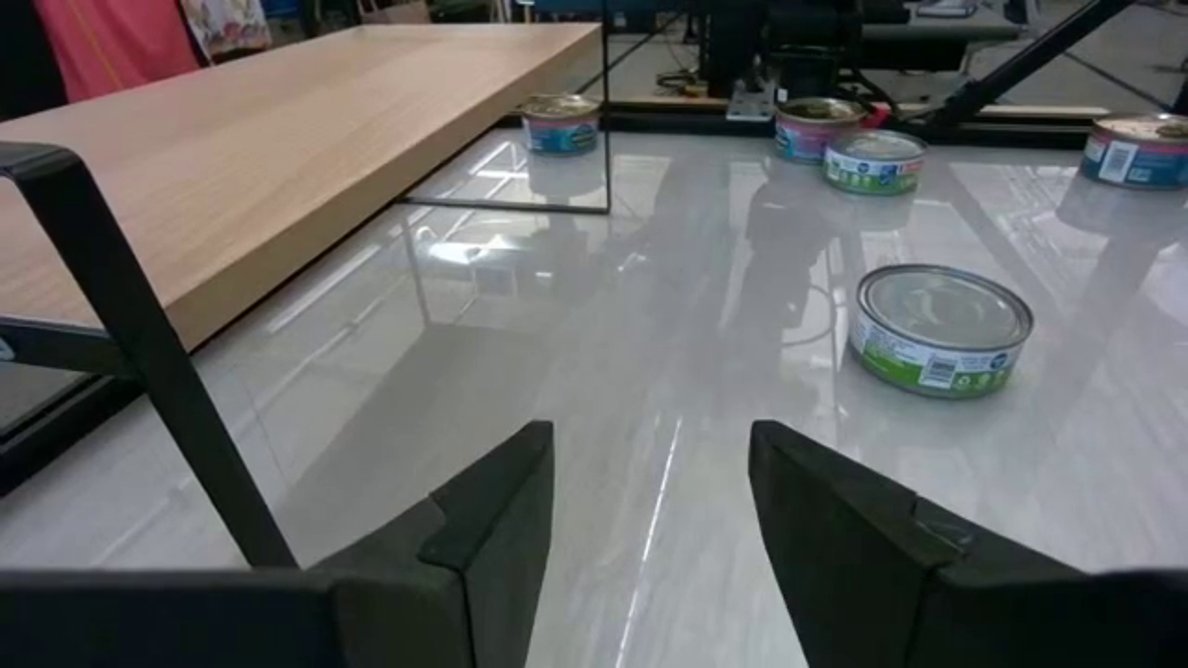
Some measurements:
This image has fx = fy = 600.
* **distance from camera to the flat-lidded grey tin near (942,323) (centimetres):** 31
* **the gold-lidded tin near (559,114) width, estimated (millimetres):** 77
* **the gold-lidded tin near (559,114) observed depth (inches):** 25
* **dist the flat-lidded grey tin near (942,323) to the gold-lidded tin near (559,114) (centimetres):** 45
